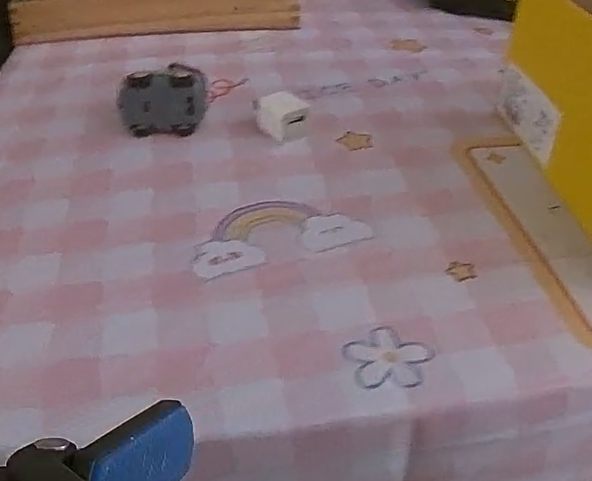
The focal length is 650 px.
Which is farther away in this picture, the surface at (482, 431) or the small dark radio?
I can't tell, because I don't see any small dark radio.

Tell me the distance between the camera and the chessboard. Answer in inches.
I'd need a view that shows the chessboard, and this one doesn't.

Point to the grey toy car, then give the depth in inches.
(161, 102), 16.6 inches

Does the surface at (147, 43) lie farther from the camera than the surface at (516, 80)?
Yes.

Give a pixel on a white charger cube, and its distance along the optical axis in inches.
(282, 118), 16.8 inches

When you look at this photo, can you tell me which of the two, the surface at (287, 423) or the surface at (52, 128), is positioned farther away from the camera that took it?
The surface at (52, 128).

